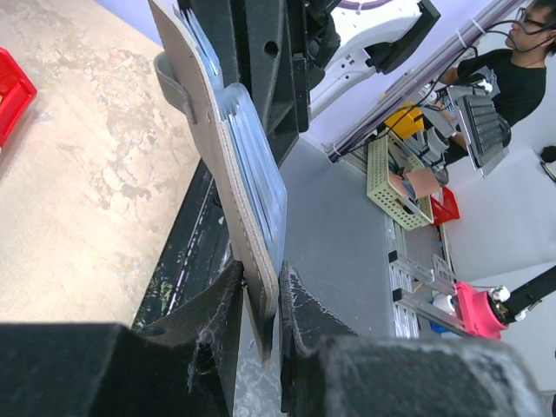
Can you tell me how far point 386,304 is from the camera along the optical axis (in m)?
0.800

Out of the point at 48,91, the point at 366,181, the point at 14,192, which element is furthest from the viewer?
the point at 366,181

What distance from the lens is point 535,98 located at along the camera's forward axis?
1.531 meters

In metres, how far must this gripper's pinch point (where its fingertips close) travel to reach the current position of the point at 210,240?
0.458

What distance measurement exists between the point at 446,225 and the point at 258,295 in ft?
11.897

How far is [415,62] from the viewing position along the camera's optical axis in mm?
779

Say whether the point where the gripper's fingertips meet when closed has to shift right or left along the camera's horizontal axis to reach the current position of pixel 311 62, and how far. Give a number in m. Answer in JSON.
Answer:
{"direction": "right", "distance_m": 0.035}

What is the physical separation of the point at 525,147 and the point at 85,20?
11.258 feet

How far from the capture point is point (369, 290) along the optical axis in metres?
0.786

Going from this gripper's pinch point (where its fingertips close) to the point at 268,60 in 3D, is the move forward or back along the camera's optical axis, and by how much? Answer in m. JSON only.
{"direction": "forward", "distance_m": 0.028}

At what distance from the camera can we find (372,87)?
0.839 metres

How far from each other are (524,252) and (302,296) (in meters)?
3.086

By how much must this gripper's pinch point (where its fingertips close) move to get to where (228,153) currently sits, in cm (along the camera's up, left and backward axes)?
(4.5, 1.1, 3.1)

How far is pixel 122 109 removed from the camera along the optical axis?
0.615 m

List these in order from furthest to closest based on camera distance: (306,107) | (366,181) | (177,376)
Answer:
1. (366,181)
2. (306,107)
3. (177,376)

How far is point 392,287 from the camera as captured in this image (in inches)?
33.36

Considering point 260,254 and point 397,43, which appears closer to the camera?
point 260,254

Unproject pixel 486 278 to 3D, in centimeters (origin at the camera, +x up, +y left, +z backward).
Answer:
(-54.1, -165.4, -270.6)

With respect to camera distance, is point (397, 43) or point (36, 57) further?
point (36, 57)

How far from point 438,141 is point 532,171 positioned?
1.990 metres

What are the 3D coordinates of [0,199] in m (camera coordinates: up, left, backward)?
(0.016, 0.361, -0.428)

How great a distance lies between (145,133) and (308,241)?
393mm

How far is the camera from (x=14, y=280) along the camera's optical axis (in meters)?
0.395

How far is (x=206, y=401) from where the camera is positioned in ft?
0.202

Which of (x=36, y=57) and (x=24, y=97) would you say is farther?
(x=36, y=57)

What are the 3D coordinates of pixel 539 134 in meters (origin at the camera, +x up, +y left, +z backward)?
(0.656, -2.188, -2.836)

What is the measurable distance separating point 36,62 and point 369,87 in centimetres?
69.0
